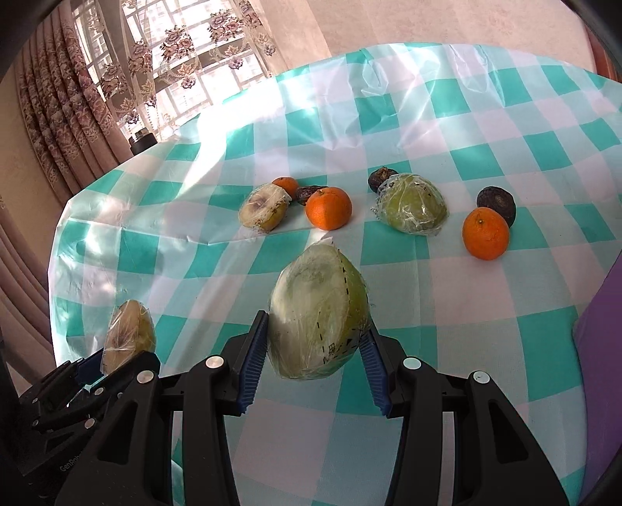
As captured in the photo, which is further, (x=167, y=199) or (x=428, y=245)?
(x=167, y=199)

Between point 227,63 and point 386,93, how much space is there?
1.003 meters

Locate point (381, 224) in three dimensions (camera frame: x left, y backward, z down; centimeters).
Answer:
(-6.4, -21.6, -3.1)

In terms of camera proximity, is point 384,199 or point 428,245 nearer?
point 428,245

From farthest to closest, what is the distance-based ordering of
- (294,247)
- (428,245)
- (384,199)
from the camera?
(294,247)
(384,199)
(428,245)

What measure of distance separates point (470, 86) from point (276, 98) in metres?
0.290

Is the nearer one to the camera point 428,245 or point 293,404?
point 293,404

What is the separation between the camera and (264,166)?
0.343 meters

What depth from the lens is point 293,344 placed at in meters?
0.091

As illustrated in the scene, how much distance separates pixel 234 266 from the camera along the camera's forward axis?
0.826 feet

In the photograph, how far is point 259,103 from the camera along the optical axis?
1.046 ft

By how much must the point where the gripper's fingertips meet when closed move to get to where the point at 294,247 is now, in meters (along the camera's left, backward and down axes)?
(0.020, -0.109, -0.047)

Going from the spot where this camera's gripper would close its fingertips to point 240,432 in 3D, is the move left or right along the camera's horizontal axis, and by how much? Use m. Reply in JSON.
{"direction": "left", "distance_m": 0.048}

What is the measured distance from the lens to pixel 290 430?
0.374 ft

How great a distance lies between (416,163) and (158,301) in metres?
0.375

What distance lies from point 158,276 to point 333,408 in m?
0.287

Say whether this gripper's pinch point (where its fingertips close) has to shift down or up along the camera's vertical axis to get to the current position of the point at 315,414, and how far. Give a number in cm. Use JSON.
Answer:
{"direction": "down", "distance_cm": 5.4}

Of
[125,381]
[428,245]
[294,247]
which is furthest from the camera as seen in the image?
[294,247]

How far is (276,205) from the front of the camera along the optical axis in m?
0.254

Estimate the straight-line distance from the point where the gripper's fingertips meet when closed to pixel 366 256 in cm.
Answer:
8.6

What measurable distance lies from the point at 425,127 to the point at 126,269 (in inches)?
17.42

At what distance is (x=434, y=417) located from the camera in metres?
0.049

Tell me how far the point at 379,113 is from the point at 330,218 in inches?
7.49

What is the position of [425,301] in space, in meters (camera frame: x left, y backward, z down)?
(-0.074, -0.144, 0.029)

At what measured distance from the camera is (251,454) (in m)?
0.107

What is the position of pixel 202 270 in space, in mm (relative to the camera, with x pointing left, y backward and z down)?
(135, -273, 15)

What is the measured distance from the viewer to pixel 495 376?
3.58 inches
